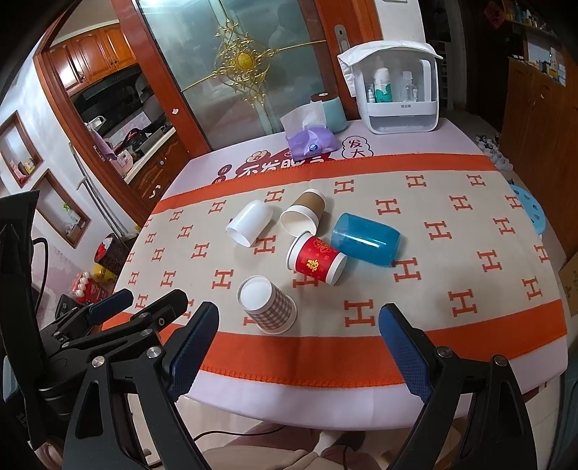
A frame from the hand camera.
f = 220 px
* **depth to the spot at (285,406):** 27 centimetres
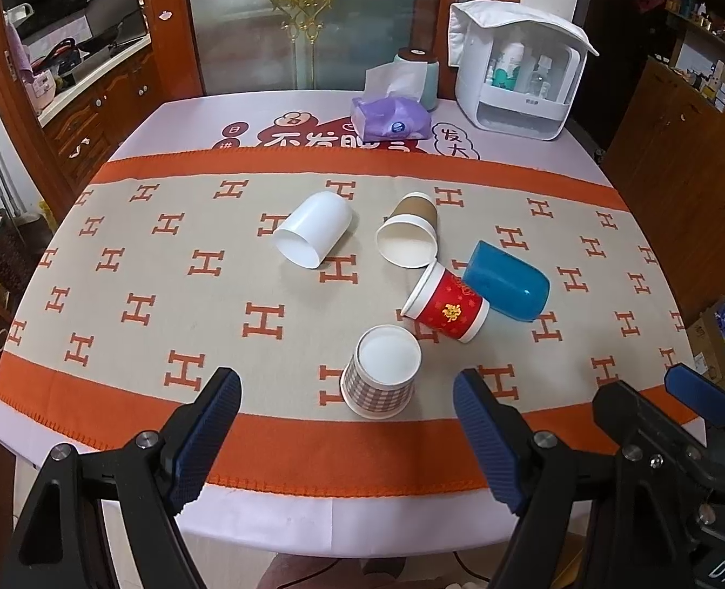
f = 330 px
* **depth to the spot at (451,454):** 30 centimetres
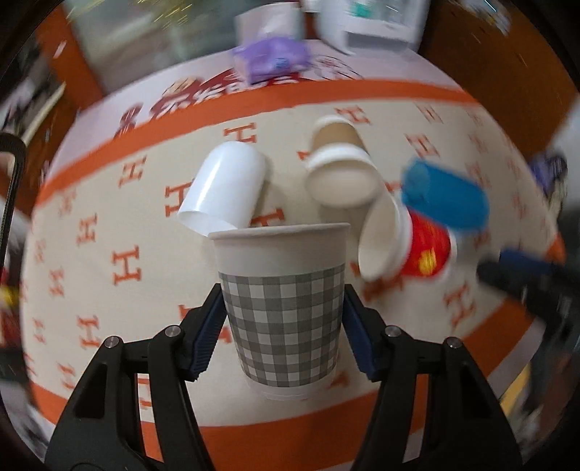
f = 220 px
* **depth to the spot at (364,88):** 35 centimetres
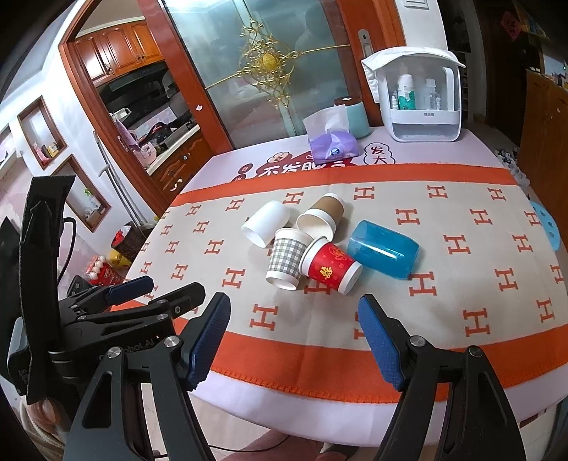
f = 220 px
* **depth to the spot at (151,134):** 147 centimetres
